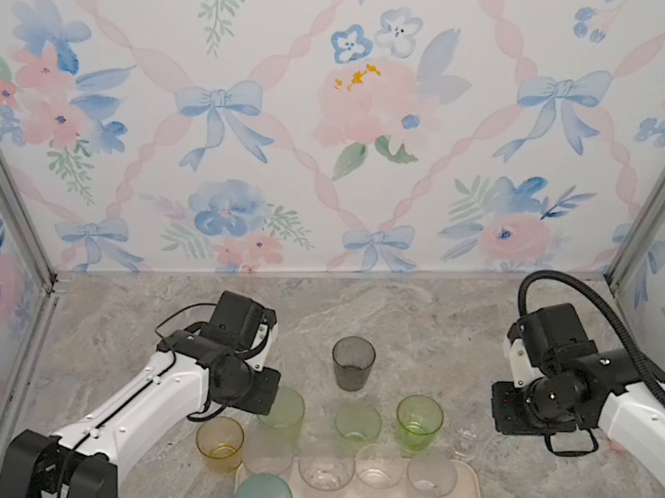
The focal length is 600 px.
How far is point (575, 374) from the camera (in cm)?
60.8
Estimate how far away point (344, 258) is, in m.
1.261
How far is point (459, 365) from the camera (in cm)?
111.5
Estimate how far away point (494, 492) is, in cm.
94.7
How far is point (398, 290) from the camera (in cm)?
123.5
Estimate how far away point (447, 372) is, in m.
1.099
